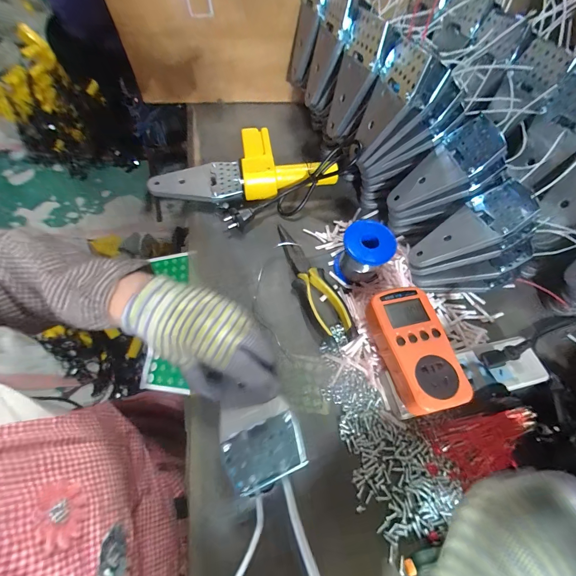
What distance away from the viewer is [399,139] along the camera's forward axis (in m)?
0.35

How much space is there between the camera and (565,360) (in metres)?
0.36

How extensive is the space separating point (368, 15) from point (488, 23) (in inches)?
6.56

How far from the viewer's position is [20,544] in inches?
6.38

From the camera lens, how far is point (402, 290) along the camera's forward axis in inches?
12.59

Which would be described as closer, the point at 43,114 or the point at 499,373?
the point at 499,373

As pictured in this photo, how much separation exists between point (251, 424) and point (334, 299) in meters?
0.17

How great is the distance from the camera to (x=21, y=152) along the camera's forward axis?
5.261 ft

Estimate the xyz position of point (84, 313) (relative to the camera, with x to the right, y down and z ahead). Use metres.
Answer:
(-0.181, 0.023, 0.257)

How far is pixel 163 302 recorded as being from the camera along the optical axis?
254 millimetres

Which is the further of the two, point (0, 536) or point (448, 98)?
point (448, 98)

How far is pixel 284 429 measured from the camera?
25.2 centimetres

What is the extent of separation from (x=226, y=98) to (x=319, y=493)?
657 mm

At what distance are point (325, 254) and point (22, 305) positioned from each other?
13.33 inches

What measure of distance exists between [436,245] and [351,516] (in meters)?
0.31

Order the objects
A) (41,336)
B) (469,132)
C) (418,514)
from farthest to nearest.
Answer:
(41,336), (469,132), (418,514)

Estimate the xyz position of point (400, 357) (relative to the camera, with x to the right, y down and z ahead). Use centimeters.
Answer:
(11.0, 6.9, 28.4)

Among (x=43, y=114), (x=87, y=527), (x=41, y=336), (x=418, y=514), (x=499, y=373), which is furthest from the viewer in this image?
(x=43, y=114)

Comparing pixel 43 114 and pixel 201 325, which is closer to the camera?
pixel 201 325

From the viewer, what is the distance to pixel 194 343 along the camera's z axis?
0.23 m

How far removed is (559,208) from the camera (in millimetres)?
326

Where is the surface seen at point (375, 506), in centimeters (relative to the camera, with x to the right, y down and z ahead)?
(8.5, 21.2, 28.0)

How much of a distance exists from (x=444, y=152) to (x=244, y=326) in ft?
1.04
